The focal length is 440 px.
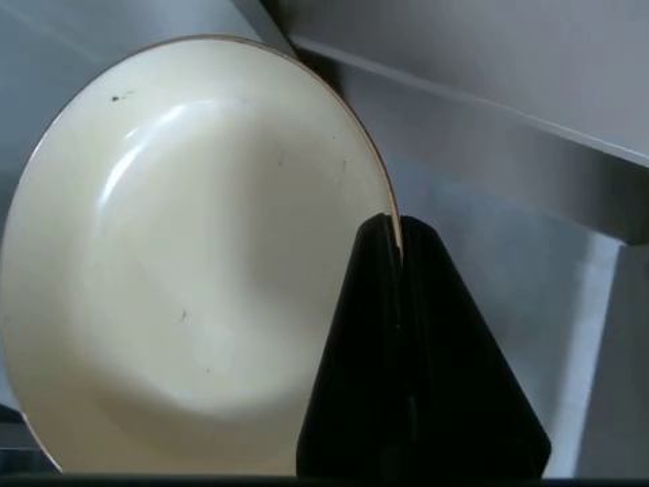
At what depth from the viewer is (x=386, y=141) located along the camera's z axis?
69.9cm

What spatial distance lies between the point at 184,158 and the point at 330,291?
3.05 inches

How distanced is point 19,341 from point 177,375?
55mm

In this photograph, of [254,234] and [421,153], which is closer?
[254,234]

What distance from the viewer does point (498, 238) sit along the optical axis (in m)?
0.661

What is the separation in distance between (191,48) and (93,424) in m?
0.137

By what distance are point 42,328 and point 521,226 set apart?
2.076ft

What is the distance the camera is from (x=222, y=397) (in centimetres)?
17.0

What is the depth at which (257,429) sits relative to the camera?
0.162 metres

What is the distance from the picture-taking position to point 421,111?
0.679 m

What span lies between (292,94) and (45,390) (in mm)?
135

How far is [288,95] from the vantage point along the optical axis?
0.496 ft

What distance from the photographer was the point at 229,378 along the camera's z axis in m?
0.172

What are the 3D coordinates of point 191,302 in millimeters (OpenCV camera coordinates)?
(-53, 23, 178)

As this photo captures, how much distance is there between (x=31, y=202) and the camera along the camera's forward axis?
0.553 feet

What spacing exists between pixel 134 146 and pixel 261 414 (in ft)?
0.375

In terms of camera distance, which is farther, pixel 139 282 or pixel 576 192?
pixel 576 192

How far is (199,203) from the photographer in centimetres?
17.6

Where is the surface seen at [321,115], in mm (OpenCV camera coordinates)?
(-1, -43, 147)

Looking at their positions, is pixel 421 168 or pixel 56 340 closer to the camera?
pixel 56 340

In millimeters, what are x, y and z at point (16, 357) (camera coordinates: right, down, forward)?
(-107, 40, 159)
